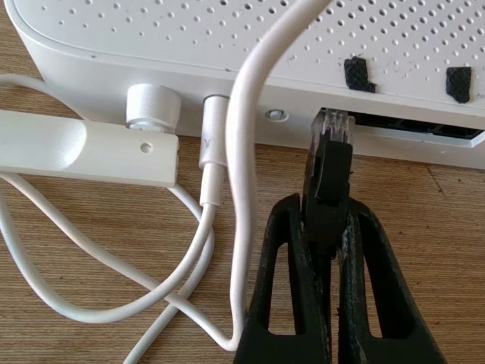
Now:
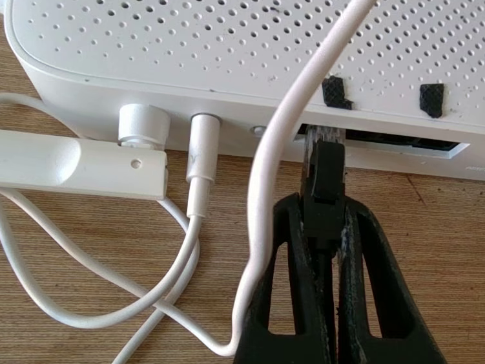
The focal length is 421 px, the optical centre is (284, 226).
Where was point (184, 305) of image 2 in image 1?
[196, 299]
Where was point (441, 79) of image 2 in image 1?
[468, 62]
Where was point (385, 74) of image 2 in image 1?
[410, 56]
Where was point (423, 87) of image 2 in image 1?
[449, 70]
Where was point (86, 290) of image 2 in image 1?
[93, 283]
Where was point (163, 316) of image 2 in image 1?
[176, 311]
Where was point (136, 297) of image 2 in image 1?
[146, 290]
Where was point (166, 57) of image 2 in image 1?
[179, 34]
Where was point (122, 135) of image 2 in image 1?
[130, 117]
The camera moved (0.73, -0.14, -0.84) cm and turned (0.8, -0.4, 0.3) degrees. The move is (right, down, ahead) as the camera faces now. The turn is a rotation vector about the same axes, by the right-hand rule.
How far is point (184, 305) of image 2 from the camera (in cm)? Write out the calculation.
In image 1: (196, 299)
Lens distortion: small
With the camera's turn undone = (196, 299) rotated by (-0.8, 0.4, -0.3) degrees = (199, 305)
Shift in x = 199 - 184 = 15 px
Pixels from centre = 199 - 284 = -85 px
Depth = (focal length * move right - pixels from centre * move ahead) / shift = (421 * 0.73 - (-85) * (-0.84)) / 15 = (307.33 - 71.4) / 15 = 235.93 / 15 = 15.7 cm
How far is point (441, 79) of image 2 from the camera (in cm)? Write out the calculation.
In image 1: (468, 62)
Lens distortion: small
With the camera's turn undone = (468, 62) rotated by (-0.8, 0.4, -0.3) degrees = (470, 67)
Shift in x = 470 - 441 = 29 px
Pixels from centre = 470 - 284 = 186 px
Depth = (focal length * move right - pixels from centre * move ahead) / shift = (421 * 0.73 - 186 * (-0.84)) / 29 = (307.33 - (-156.24)) / 29 = 463.57 / 29 = 16.0 cm
